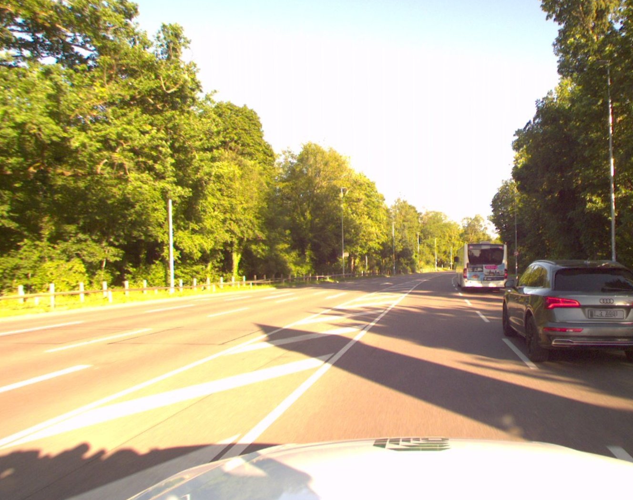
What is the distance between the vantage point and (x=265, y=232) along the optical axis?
133 feet

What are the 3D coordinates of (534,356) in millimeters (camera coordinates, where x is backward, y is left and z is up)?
(-6617, -3378, -1631)

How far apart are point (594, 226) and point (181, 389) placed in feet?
92.9

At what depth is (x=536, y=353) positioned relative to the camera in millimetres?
6525

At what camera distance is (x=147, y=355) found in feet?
29.1

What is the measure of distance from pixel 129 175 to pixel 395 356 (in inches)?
704

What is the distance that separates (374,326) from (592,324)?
675 cm

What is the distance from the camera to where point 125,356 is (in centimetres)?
883

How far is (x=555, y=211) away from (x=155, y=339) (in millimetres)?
29603

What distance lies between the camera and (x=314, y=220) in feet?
196

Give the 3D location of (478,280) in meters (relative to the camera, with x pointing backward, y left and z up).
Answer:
(-24.72, -9.17, -1.71)

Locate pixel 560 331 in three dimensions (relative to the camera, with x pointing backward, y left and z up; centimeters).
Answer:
(-575, -332, -109)

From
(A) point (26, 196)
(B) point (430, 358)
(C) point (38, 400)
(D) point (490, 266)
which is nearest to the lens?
(C) point (38, 400)

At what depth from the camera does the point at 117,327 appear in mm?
13696

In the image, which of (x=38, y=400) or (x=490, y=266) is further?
(x=490, y=266)

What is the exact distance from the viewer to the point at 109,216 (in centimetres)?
2986

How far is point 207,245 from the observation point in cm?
3545

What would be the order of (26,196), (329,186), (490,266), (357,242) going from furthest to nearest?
1. (357,242)
2. (329,186)
3. (26,196)
4. (490,266)

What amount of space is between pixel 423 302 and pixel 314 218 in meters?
40.3

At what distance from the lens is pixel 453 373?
6.40m

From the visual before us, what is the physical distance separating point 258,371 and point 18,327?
11036mm

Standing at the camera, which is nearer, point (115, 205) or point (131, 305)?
point (131, 305)
